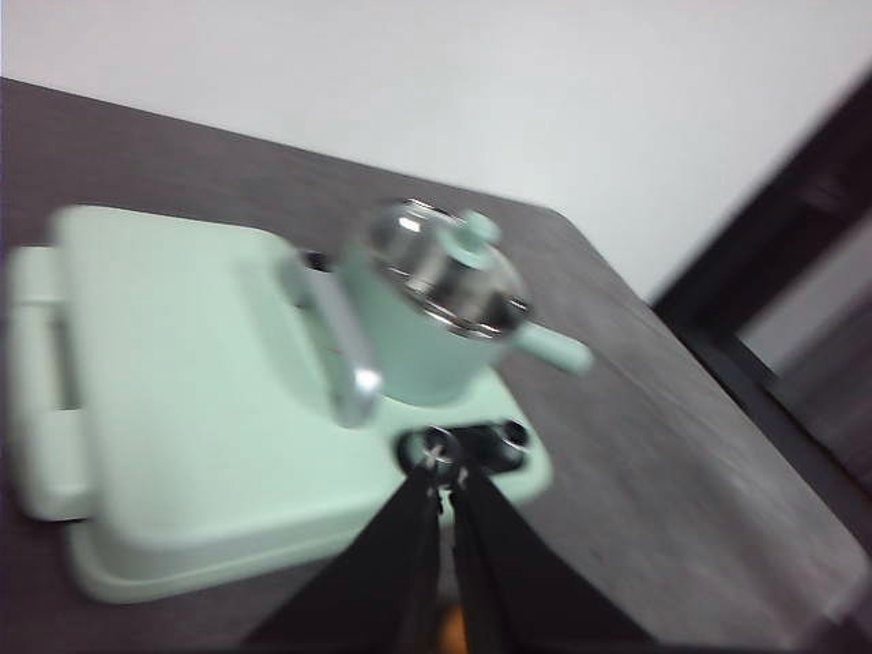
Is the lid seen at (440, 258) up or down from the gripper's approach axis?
Down.
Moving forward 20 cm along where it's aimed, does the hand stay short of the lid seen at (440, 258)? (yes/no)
Yes.
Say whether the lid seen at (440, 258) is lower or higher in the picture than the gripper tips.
Higher.
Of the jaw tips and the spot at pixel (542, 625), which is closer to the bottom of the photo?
The spot at pixel (542, 625).
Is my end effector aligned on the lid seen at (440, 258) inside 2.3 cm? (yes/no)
No.
